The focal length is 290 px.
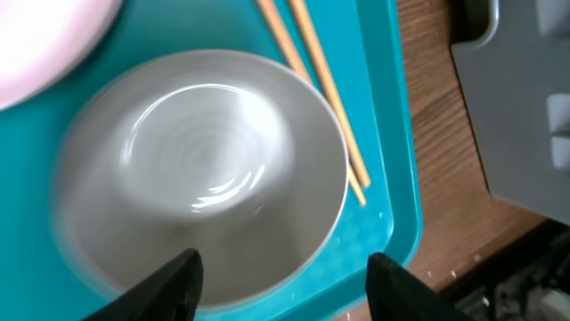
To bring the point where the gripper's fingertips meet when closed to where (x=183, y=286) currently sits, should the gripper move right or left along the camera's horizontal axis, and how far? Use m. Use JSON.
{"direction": "left", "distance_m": 0.027}

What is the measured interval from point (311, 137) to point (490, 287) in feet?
0.887

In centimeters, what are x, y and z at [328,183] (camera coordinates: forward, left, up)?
(15.0, -2.2, -1.1)

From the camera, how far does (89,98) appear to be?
0.136 m

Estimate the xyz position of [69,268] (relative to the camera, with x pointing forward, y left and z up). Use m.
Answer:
(0.160, 0.120, -0.060)

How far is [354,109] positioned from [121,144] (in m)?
0.135

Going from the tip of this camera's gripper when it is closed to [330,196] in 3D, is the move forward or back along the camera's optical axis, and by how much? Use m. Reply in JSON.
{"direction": "forward", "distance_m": 0.054}

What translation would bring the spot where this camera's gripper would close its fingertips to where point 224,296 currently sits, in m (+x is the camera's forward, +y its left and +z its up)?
(0.046, 0.029, -0.032)

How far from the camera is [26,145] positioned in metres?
0.134

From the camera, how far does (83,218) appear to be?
11.3 cm

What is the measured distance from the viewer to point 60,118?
13.5cm

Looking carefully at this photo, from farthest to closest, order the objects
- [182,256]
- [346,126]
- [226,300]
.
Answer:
1. [346,126]
2. [226,300]
3. [182,256]

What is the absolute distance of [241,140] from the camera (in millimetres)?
161

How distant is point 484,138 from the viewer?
22.4cm

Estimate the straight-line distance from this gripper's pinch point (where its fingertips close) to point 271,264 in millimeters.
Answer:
64

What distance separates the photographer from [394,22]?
161 mm

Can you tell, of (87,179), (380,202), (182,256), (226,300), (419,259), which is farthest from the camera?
(419,259)

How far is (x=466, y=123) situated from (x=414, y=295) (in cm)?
20.6

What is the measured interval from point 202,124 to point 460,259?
11.07 inches

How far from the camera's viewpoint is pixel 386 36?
16.5 cm

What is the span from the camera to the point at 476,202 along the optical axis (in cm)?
26.3

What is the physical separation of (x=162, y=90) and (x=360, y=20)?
0.117 m

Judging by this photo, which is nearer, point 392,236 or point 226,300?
point 226,300

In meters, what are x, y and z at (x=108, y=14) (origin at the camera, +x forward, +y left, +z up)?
(0.114, 0.071, 0.058)

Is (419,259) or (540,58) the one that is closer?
(540,58)

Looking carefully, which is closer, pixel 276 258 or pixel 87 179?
pixel 87 179

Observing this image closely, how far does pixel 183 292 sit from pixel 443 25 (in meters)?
0.213
